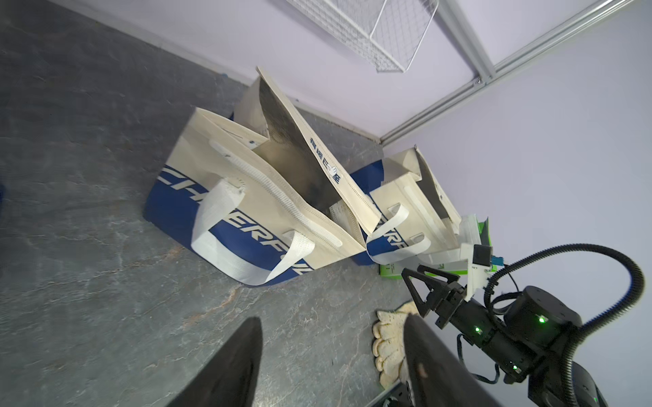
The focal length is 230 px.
gap fingertips the bag @ <222, 202>: 157mm
the white handle @ <388, 257> distance (gripper tips): 430mm
